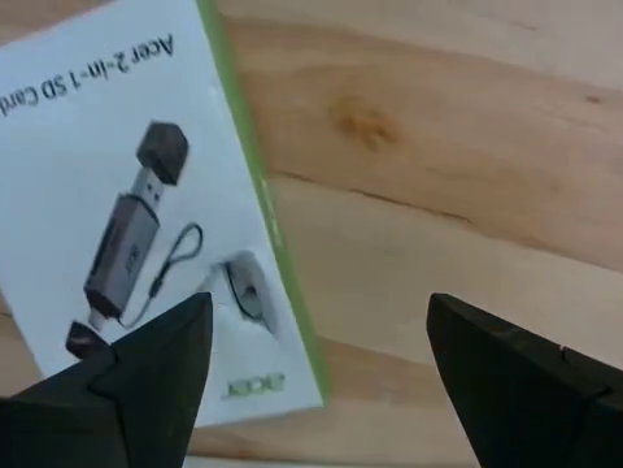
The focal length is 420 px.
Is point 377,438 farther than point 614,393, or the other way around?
point 377,438

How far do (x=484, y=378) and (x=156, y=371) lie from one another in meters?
0.062

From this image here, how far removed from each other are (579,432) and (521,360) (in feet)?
0.044

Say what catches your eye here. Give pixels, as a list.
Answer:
- flat white packet [112,221]

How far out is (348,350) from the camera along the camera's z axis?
183 millimetres

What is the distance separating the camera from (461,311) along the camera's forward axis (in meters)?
0.094

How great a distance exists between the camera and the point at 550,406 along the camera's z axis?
6.7 cm

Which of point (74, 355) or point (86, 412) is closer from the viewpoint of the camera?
point (86, 412)

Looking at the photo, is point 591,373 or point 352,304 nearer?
point 591,373

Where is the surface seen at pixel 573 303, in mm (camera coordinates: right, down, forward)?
(113, 30, 188)

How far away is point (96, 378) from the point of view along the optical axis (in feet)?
0.197

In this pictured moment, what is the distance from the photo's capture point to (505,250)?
0.175m

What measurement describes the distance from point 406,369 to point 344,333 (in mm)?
35

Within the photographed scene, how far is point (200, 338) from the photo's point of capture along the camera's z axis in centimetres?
9.1

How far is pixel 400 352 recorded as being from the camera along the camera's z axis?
18.6cm

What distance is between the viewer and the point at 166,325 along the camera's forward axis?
8.2 centimetres

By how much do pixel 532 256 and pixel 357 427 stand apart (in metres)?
0.109

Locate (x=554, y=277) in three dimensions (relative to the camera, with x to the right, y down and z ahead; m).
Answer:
(0.102, 0.018, 0.183)
